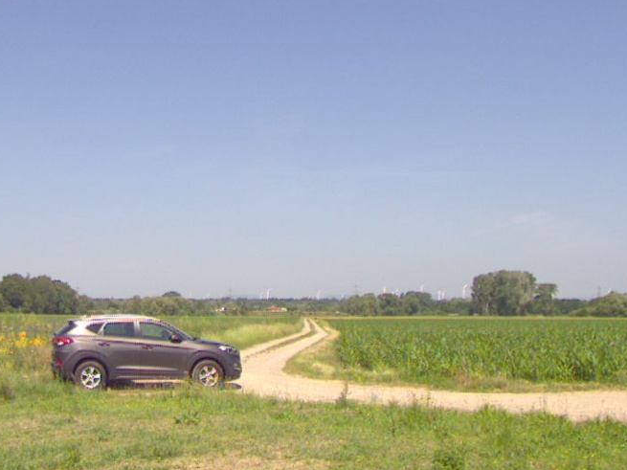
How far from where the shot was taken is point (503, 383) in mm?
22651

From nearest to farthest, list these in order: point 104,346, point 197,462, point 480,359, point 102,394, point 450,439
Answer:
point 197,462 → point 450,439 → point 102,394 → point 104,346 → point 480,359

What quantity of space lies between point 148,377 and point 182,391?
1809 mm

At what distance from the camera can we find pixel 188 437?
12767 millimetres

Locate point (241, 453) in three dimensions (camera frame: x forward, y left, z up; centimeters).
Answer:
(1196, 93, -266)

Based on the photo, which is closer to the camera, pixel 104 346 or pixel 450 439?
pixel 450 439

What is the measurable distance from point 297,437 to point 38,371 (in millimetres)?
10248

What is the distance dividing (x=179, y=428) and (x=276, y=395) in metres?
3.99

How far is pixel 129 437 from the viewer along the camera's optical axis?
1271 centimetres

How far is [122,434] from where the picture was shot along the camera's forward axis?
13314mm

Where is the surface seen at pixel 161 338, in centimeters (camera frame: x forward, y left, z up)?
(2108, 344, -223)

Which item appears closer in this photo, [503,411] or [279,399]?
[503,411]

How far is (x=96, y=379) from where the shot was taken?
19.8m

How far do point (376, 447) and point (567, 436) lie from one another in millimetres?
2557

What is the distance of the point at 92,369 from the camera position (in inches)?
808

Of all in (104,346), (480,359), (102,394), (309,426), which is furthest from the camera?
(480,359)

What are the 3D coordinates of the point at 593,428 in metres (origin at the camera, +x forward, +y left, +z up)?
(13.48, -3.56, -2.48)

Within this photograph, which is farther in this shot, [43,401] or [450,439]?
[43,401]

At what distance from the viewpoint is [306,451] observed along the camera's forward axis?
39.3 feet

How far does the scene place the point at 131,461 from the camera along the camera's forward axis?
1109 cm

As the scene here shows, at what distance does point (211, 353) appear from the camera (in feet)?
70.8

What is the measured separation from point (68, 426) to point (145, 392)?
166 inches

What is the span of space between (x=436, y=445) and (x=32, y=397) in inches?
339
